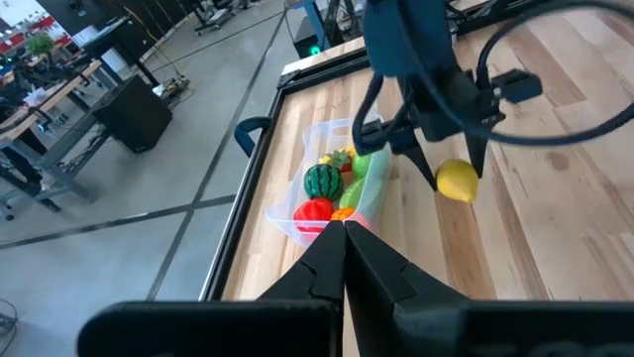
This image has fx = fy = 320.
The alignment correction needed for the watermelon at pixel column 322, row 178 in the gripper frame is 0.8 cm to the left and 9.5 cm down.
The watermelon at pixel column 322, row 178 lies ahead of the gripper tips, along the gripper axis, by 33.0 cm.
